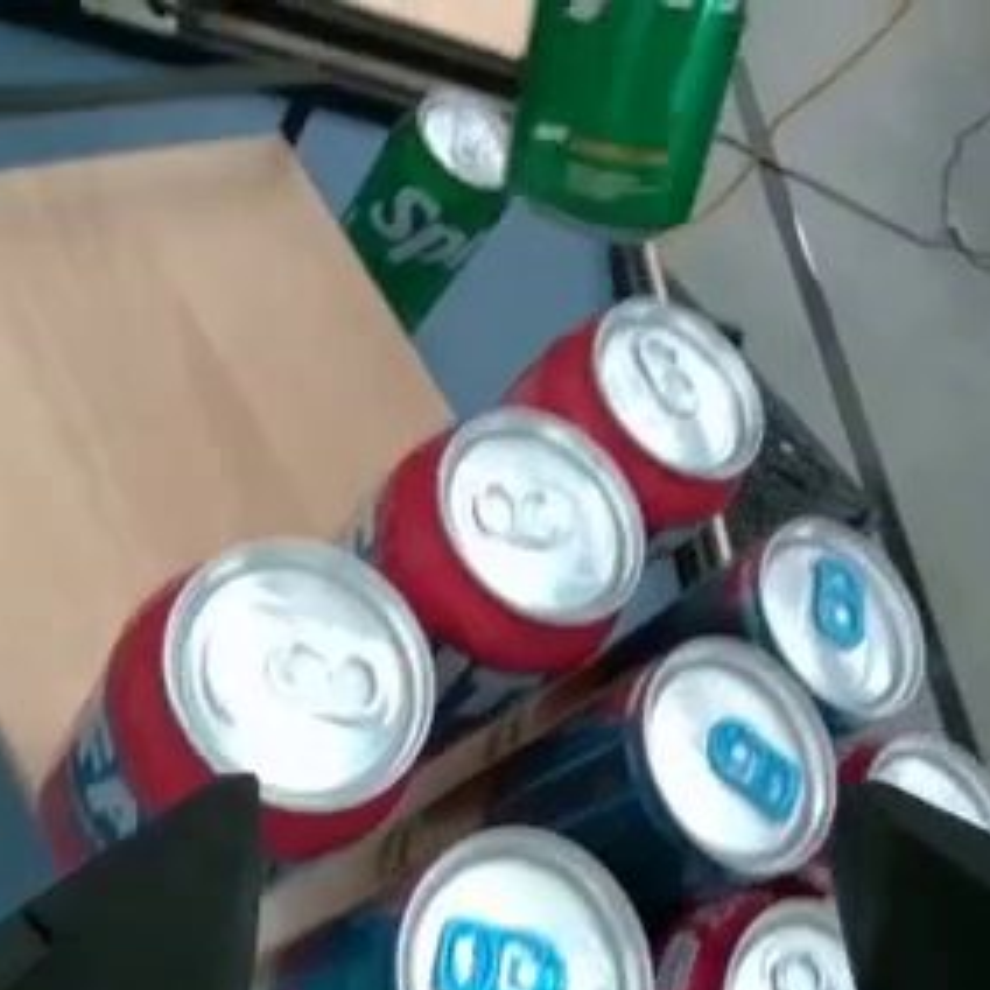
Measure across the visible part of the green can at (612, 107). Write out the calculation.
Real size ≈ 5.4 cm
Opposite edges: (523, 93), (716, 124)
Apparent size = √((716 − 523)² + (124 − 93)²) = 195 px
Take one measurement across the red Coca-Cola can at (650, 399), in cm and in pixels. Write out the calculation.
Real size ≈ 5.7 cm
Opposite edges: (576, 330), (737, 481)
Apparent size = √((737 − 576)² + (481 − 330)²) = 221 px
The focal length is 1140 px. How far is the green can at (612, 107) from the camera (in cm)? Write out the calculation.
Distance = focal length × real size ÷ apparent size = 1140 × 5.4 ÷ 195 = 31.6 cm
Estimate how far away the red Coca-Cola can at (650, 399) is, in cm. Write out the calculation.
Distance = focal length × real size ÷ apparent size = 1140 × 5.7 ÷ 221 = 29.4 cm
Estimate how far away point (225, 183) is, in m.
0.412
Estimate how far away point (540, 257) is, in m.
0.704
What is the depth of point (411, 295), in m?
0.580
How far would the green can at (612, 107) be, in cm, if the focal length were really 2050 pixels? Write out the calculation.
Distance = focal length × real size ÷ apparent size = 2050 × 5.4 ÷ 195 = 56.8 cm
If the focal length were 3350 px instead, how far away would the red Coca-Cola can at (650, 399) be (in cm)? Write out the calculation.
Distance = focal length × real size ÷ apparent size = 3350 × 5.7 ÷ 221 = 86.4 cm
